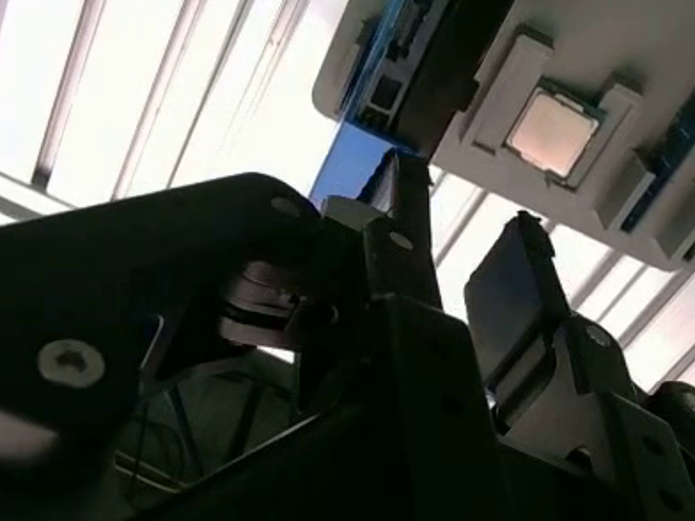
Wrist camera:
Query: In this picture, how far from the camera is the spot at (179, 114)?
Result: 35.0 cm.
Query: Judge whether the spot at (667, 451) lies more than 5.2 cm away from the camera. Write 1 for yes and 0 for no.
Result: 1
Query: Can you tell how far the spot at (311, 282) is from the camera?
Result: 10.9 cm.
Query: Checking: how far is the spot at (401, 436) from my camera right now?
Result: 7.4 cm.
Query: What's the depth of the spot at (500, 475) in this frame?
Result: 7.4 cm.
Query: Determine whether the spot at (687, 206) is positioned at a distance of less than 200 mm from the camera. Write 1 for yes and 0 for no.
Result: 0
